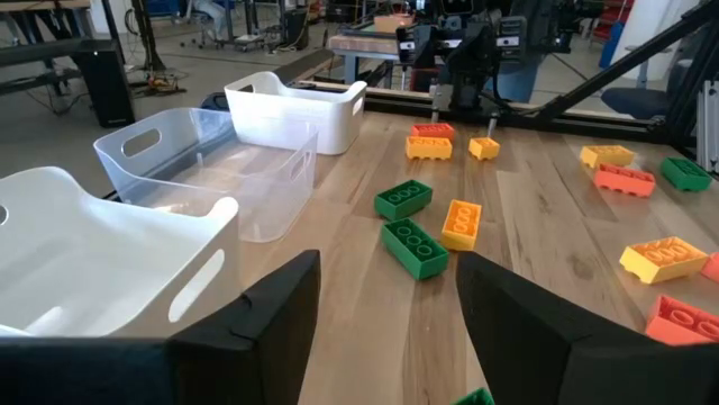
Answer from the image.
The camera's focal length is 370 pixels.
- Along the approach direction, how far is the green block seen at <422, 257> past the fingertips?
[A] 7 inches
[B] 16 inches
- [A]
- Along the approach direction, how far is the white bin seen at <330, 110> past the fingertips?
[A] 8 inches
[B] 16 inches
[C] 4 inches
- [B]
- Could you tell me how far to the left or right the white bin seen at <330, 110> is from the fingers?
[A] 2 inches to the left
[B] 2 inches to the right
- [A]
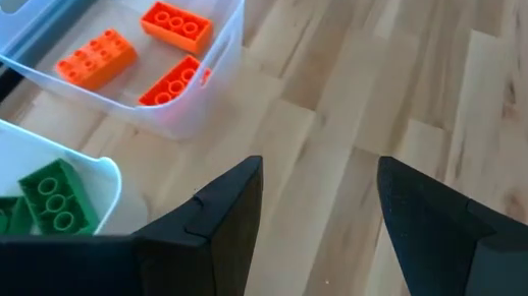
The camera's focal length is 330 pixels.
- Along the approach direction, how far is the orange block seen at <102, 58> past the fingertips?
[A] 8 inches
[B] 15 inches
- [A]
- Along the approach direction, how far is the orange-red block seen at <169, 85> past the fingertips?
[A] 7 inches
[B] 32 inches
[C] 16 inches
- [A]
- Could you tell me how far to the left or right the white bin seen at <9, 152> is from the fingers?
[A] 10 inches to the left
[B] 10 inches to the right
- [A]
